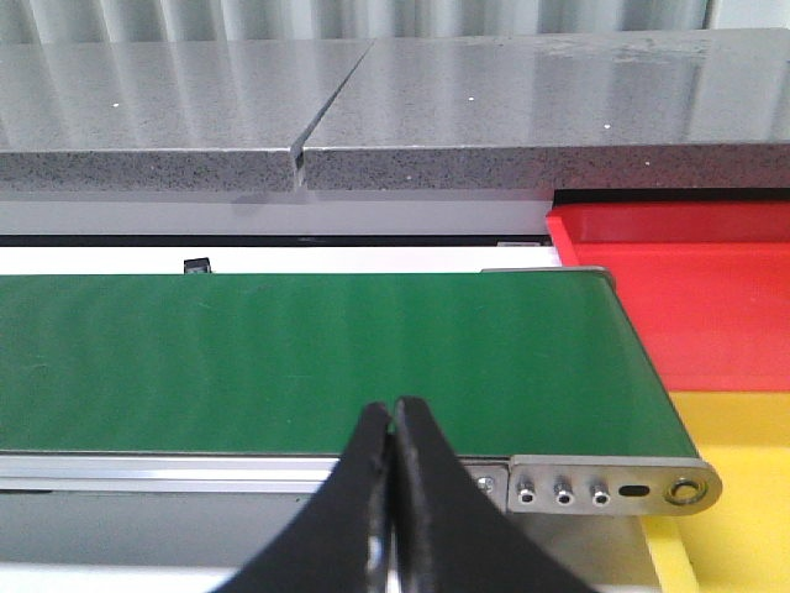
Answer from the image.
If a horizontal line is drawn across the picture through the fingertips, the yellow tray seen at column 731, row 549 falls below it.
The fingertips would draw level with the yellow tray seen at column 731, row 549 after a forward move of 4.7 in.
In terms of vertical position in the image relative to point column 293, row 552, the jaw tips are further up.
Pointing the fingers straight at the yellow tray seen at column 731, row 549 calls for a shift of 5.9 in to the right and 5.5 in down.
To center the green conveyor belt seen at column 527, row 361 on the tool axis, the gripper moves 2.4 in to the right and 2.7 in down.
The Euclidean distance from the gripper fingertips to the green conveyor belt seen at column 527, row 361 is 7.5 in.
